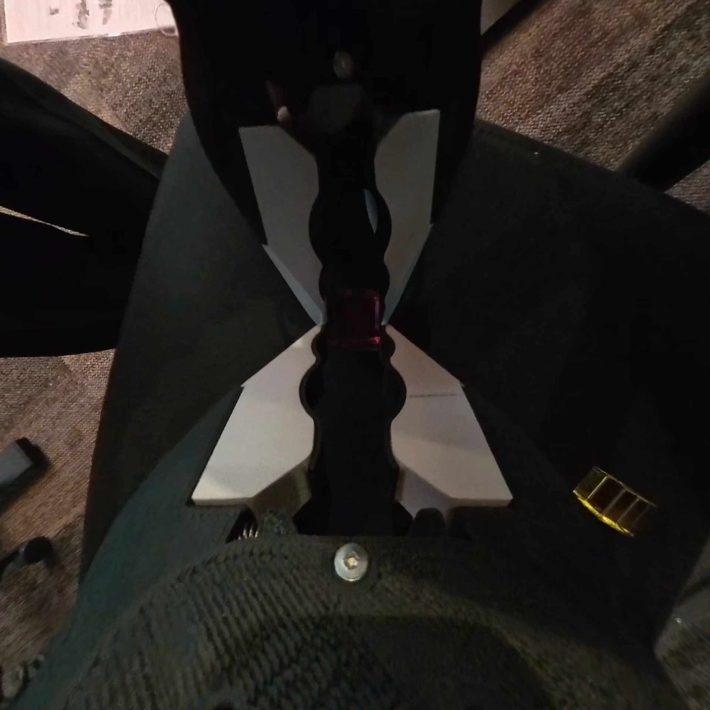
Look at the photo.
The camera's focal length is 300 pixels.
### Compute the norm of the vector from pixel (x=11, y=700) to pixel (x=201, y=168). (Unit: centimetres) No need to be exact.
77 cm

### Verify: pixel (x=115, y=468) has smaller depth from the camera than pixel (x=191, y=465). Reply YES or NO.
NO

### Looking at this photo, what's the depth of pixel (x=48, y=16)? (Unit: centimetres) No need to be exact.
66 cm

